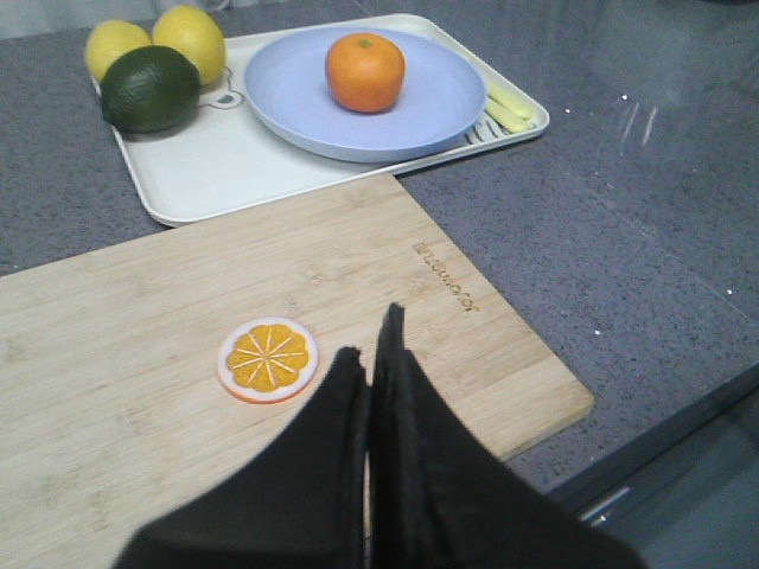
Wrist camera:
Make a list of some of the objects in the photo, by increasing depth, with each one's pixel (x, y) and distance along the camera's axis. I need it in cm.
1. wooden cutting board: [115, 414]; 30.5 cm
2. orange slice: [268, 358]; 33.4 cm
3. white tray: [225, 160]; 48.9 cm
4. yellow lemon: [110, 39]; 50.7 cm
5. orange fruit: [365, 71]; 50.9 cm
6. yellow lemon: [187, 30]; 51.8 cm
7. blue plate: [442, 96]; 58.2 cm

